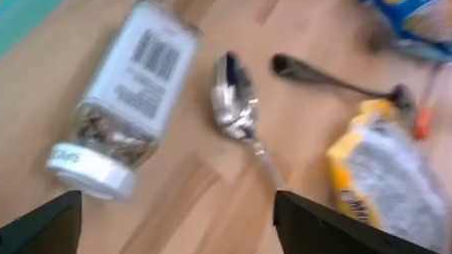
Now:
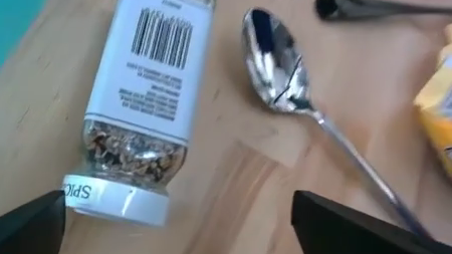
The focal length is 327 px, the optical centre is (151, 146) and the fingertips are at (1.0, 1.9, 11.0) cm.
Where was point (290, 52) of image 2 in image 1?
[247, 90]
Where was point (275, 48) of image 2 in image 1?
[238, 84]
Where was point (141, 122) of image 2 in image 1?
[131, 114]
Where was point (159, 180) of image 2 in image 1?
[133, 162]
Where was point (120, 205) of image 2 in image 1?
[101, 172]
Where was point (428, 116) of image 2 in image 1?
[334, 165]
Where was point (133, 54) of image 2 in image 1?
[132, 61]
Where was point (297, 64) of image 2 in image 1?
[250, 101]
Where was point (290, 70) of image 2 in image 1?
[244, 104]
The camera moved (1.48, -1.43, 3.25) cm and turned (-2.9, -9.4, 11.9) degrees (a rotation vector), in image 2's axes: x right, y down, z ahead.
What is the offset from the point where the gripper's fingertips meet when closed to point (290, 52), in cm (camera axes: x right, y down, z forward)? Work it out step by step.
Match in image 1: (247, 90)
Lens distortion: small
With the camera's turn undone = (247, 90) rotated by (2.9, 9.4, -11.9) degrees = (293, 43)
Shift in y = 43 - 52 = -9 px, too small to triangulate
Depth by eye ≈ 17.4 cm
Right of the camera = (x - centre x) * depth / focal length = (290 - 151) * 17.4 / 327 = 7.4 cm
Down from the camera = (y - centre y) * depth / focal length = (52 - 146) * 17.4 / 327 = -5.0 cm
Offset = (right, down, depth) - fingertips = (7.4, -5.0, 17.4) - (1.0, 1.9, 11.0) = (6.4, -6.9, 6.4) cm
Between the fingers? no
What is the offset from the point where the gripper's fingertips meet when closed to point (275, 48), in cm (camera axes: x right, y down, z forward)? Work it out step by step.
Match in image 1: (238, 84)
Lens distortion: small
With the camera's turn undone = (238, 84) rotated by (2.9, 9.4, -11.9) degrees = (282, 39)
Shift in y = 39 - 48 = -9 px, too small to triangulate
Depth by eye ≈ 17.2 cm
Right of the camera = (x - centre x) * depth / focal length = (275 - 151) * 17.2 / 327 = 6.5 cm
Down from the camera = (y - centre y) * depth / focal length = (48 - 146) * 17.2 / 327 = -5.2 cm
Offset = (right, down, depth) - fingertips = (6.5, -5.2, 17.2) - (1.0, 1.9, 11.0) = (5.5, -7.1, 6.2) cm
Between the fingers? no
